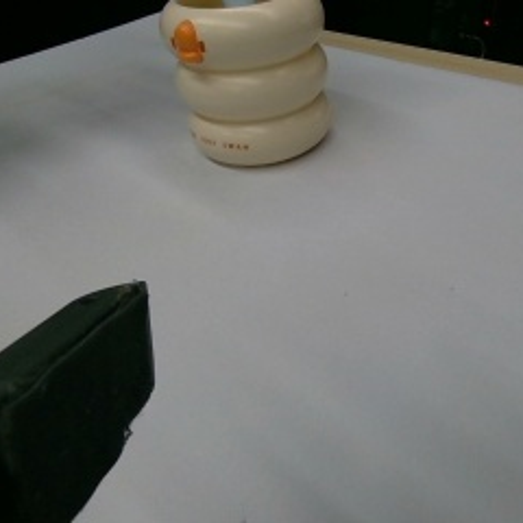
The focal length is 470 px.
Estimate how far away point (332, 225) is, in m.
0.27
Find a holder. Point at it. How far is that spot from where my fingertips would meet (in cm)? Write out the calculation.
Where the fingertips would meet: pixel (372, 298), depth ≈ 11.2 cm
Holder: pixel (249, 83), depth ≈ 28.4 cm
Forward = object depth - fingertip depth = 28.4 - 11.2 = 17.2 cm
Right of the fingertips ≈ -6.0 cm
Down from the fingertips ≈ -11.6 cm
Straight-line distance = √(forward² + right² + down²) = √(17.2² + (-6.0)² + (-11.6)²) = 21.6 cm
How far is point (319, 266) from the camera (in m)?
0.25
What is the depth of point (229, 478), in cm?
16.7
